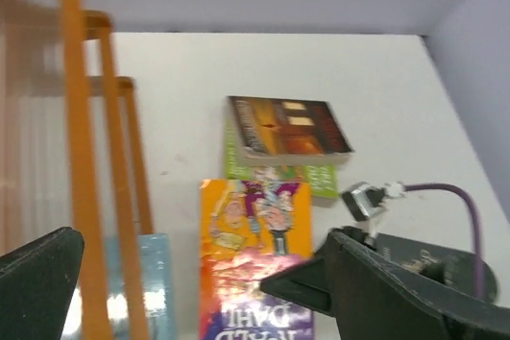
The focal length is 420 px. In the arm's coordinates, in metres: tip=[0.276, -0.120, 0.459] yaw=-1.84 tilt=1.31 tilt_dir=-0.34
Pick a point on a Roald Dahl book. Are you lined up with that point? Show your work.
Roald Dahl book: pixel (255, 211)
Going straight down, the gripper lands at: (132, 325)
Gap right in the image: about 0.125 m
Gap up in the image: about 0.127 m
Image right, in the arm's axes = (cos(yaw), sin(yaw)) = (cos(-1.84), sin(-1.84)) = (-0.266, -0.964)
Image up, in the arm's axes = (-sin(yaw), cos(yaw)) = (0.964, -0.266)
Move = gap right * image right + gap up * image up = 0.125 * (-0.266, -0.964) + 0.127 * (0.964, -0.266) = (0.089, -0.154) m
Target = tip + move = (0.276, -0.120) + (0.089, -0.154) = (0.365, -0.274) m
Length of the move = sqrt(0.089^2 + (-0.154)^2) = 0.178 m
Lined up (within 0.02 m)? 0.178 >= 0.02, so no
